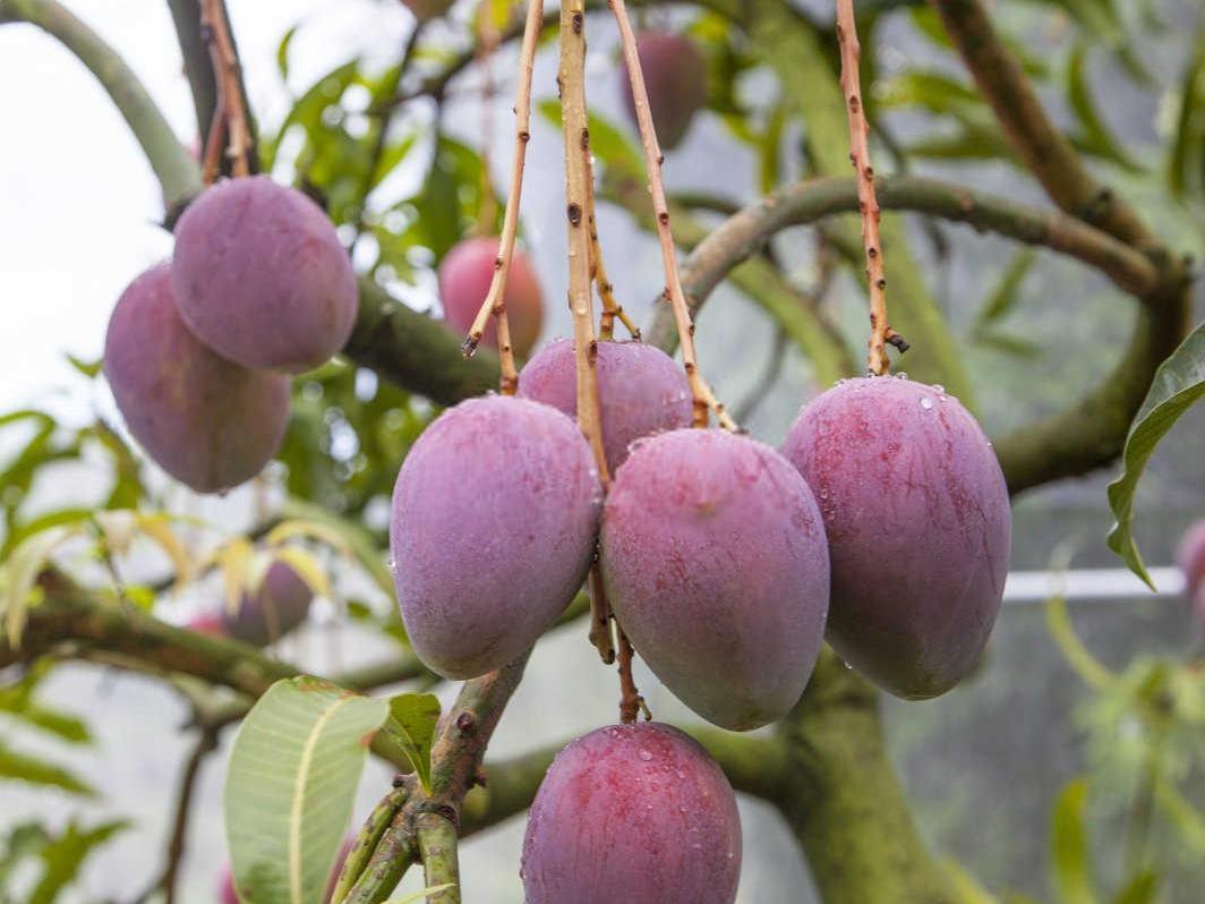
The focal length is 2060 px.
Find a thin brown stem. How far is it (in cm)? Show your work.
Position in the image: (487, 112)
Endpoints: (487, 3), (487, 232)
Apparent span = 232 - 3 = 229 px
Actual span ≈ 16.1 cm
Depth = focal length · actual span / apparent span = 2060 · 16.1 / 229 = 144.8 cm
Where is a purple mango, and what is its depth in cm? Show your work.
Position in the image: (906, 529)
Endpoints: (878, 377), (936, 696)
Apparent span = √((936 - 878)² + (696 - 377)²) = 324 px
Actual span ≈ 12.1 cm
Depth = focal length · actual span / apparent span = 2060 · 12.1 / 324 = 76.9 cm
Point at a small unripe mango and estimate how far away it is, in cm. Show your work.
Position in the image: (490, 530)
Endpoints: (452, 675), (527, 400)
Apparent span = √((527 - 452)² + (675 - 400)²) = 285 px
Actual span ≈ 10.3 cm
Depth = focal length · actual span / apparent span = 2060 · 10.3 / 285 = 74.4 cm
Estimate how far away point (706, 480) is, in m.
0.73
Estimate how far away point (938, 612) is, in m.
0.77
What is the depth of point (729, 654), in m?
0.74
